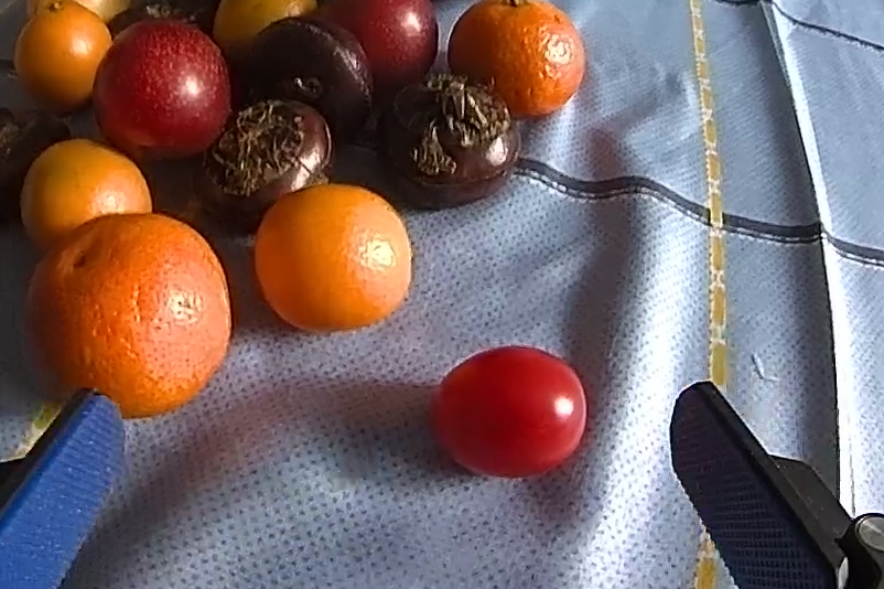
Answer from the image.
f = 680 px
Tell me the distance between the camera and the red fruit at pixel (165, 78). In m, please. No need to be exact. Reply in plain English.
Answer:
Close to 0.16 metres.
How wide is the small red tomato at pixel (508, 411) from the gripper's point of view? In m, please. No need to be exact. Reply in plain English.
Answer:
Looks like 0.03 metres.
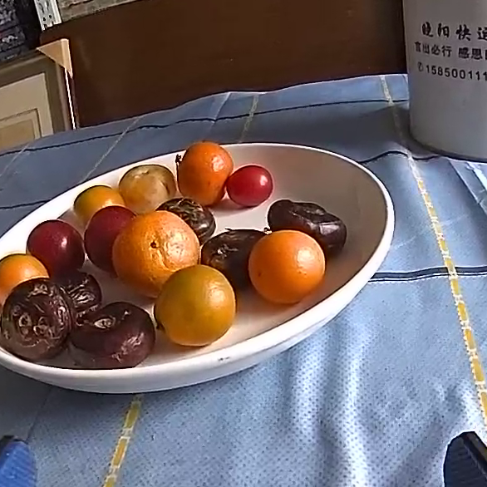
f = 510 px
Tell me the distance between the camera and the white thermos jug. In m, please. No need to be exact. Reply in plain English.
Answer:
Close to 0.31 metres.
How wide is the orange at pixel (287, 263) from the gripper's point of view? In m, please. No need to be exact. Reply in plain English.
Answer:
Looks like 0.04 metres.
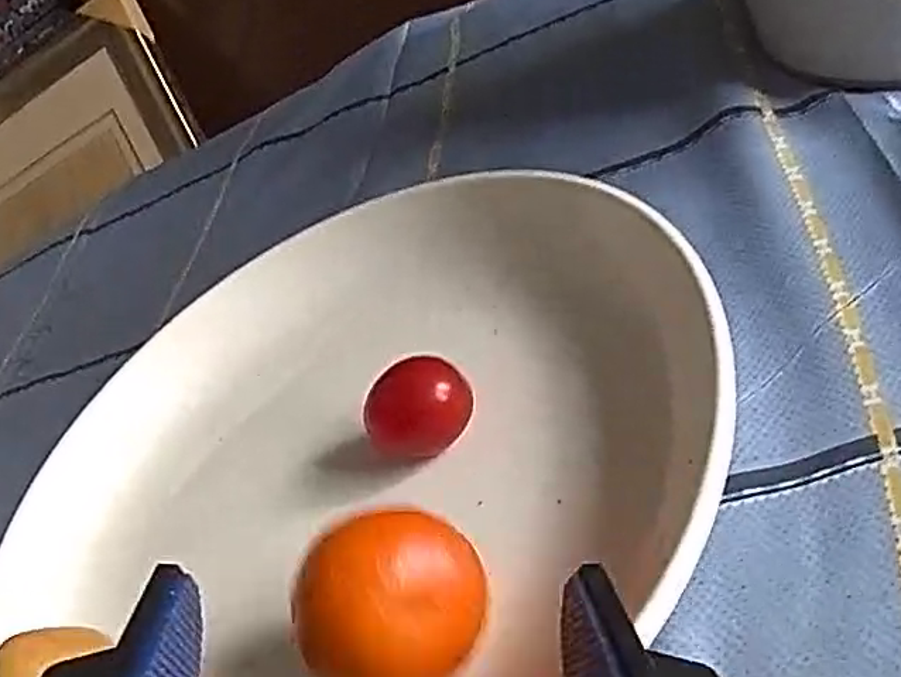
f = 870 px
Tell me the distance between the camera and the orange at pixel (387, 604). In m, please. No need to be exact. Reply in plain English.
Answer:
Close to 0.18 metres.
How wide is the red cherry tomato at pixel (418, 406) from the gripper's point of view? In m, please. No need to be exact. Reply in plain English.
Answer:
Looks like 0.03 metres.
